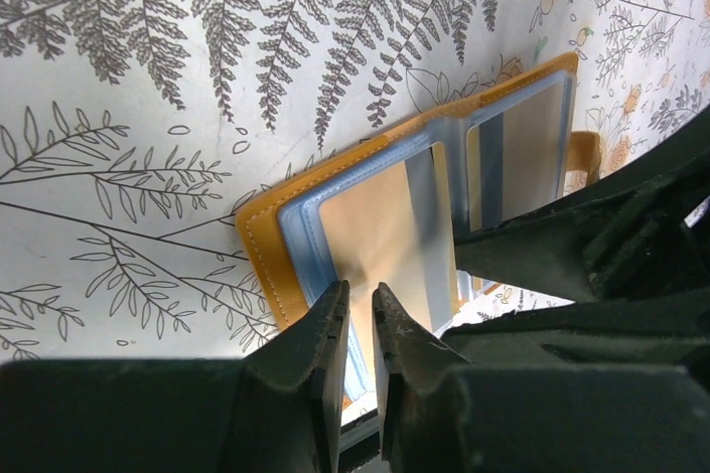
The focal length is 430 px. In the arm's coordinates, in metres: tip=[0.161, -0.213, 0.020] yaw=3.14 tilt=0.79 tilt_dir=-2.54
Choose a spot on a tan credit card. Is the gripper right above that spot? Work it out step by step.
Tan credit card: pixel (389, 243)
Going straight down, the gripper lands at: (351, 286)
Offset right in the picture ≈ 0.017 m
Offset up in the picture ≈ 0.011 m
Picture right, in the arm's axes = (cos(yaw), sin(yaw)) = (cos(3.14), sin(3.14)) = (-1.000, 0.002)
Picture up, in the arm's axes = (-sin(yaw), cos(yaw)) = (-0.002, -1.000)
Move = offset right × picture right + offset up × picture up = 0.017 × (-1.000, 0.002) + 0.011 × (-0.002, -1.000) = (-0.017, -0.011) m
Goal = tip + move = (0.161, -0.213) + (-0.017, -0.011) = (0.144, -0.224) m
Length of the move = √((-0.017)² + (-0.011)²) = 0.02025 m
Lined up (within 0.02 m)? 0.02025 ≥ 0.02, so no
